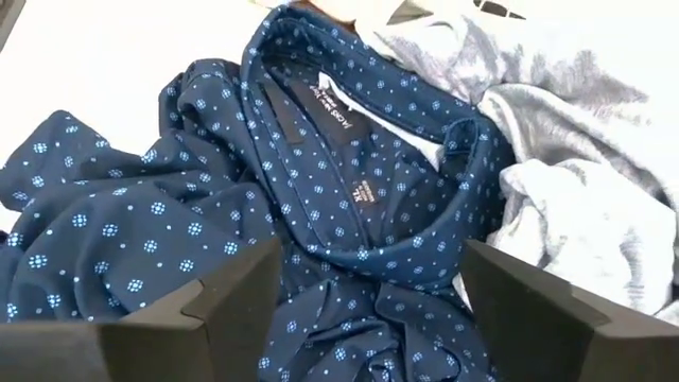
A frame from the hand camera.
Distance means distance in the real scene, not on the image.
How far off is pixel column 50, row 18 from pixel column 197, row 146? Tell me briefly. roughly 17.2 centimeters
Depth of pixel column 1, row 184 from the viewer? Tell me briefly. Maybe 17.9 centimeters.
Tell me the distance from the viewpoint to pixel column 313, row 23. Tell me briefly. 22.0 centimeters or so.
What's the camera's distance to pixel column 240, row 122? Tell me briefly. Roughly 18.8 centimeters.
